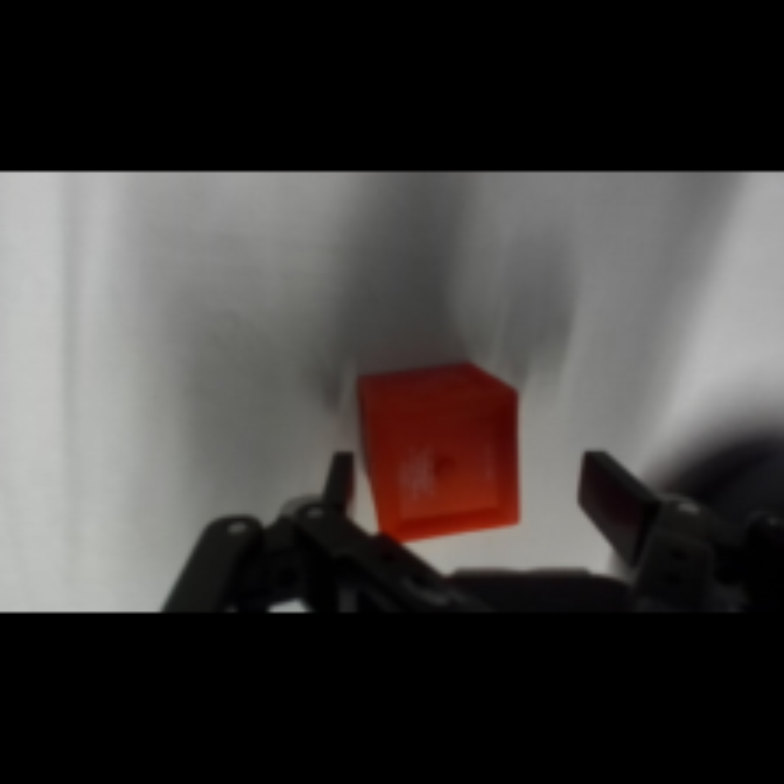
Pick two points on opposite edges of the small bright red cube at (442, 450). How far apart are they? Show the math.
Actual size ≈ 5.5 cm
Edge pixels: (368, 460), (517, 440)
Size in the image = √((517 - 368)² + (460 - 440)²) = 150 px
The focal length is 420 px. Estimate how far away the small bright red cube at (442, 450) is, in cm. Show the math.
Depth = focal length · actual size / size in the image = 420 · 5.5 / 150 = 15.4 cm
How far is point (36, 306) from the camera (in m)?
0.17
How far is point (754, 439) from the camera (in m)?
0.23
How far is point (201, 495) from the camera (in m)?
0.20
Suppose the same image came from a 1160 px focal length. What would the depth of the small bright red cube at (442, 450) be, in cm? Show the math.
Depth = focal length · actual size / size in the image = 1160 · 5.5 / 150 = 42.5 cm
